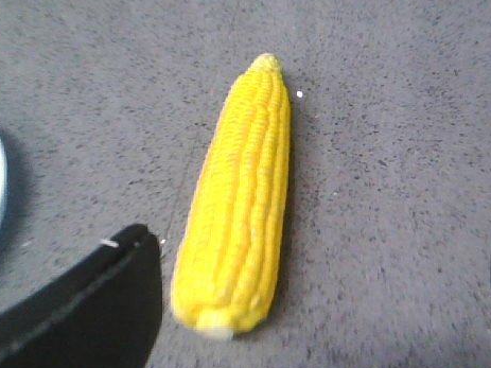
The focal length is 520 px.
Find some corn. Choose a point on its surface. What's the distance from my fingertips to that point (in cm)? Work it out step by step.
Where the fingertips would meet: pixel (333, 258), depth ≈ 11.7 cm
Corn: pixel (223, 286), depth ≈ 23.2 cm
Forward = object depth - fingertip depth = 23.2 - 11.7 = 11.5 cm
Right of the fingertips ≈ -4.6 cm
Down from the fingertips ≈ 4.4 cm
Total distance = √(forward² + right² + down²) = √(11.5² + (-4.6)² + 4.4²) = 13.1 cm
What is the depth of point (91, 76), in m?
0.384
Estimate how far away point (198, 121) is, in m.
0.354
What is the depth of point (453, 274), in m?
0.280
